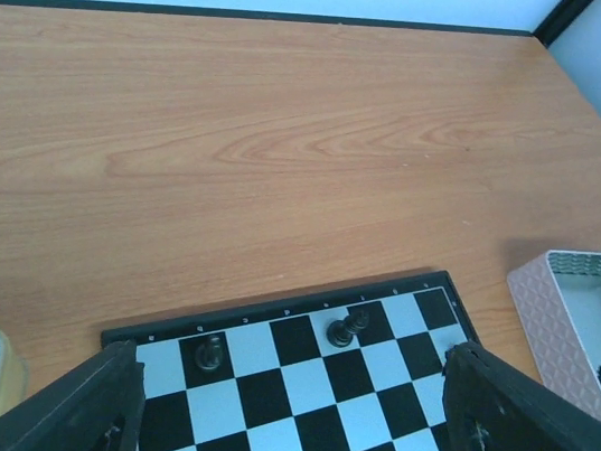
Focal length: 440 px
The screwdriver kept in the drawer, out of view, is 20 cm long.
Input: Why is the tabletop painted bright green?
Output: The tabletop isn't green; it has a brown wood-grain look.
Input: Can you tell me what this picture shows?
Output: A gripper reaches over a black-and-white checkered board with two dark game pieces on it, set on a wooden table beside an open box.
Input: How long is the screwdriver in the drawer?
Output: The screwdriver in the drawer is 20 cm long.
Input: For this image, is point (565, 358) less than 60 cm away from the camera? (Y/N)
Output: Y
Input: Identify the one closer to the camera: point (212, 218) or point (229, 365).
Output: point (229, 365)
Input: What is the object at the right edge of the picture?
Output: An open box with a pinkish, textured side
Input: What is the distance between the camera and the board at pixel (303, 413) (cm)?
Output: 28.7 cm
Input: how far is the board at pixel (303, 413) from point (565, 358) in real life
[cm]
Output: 22.5 cm
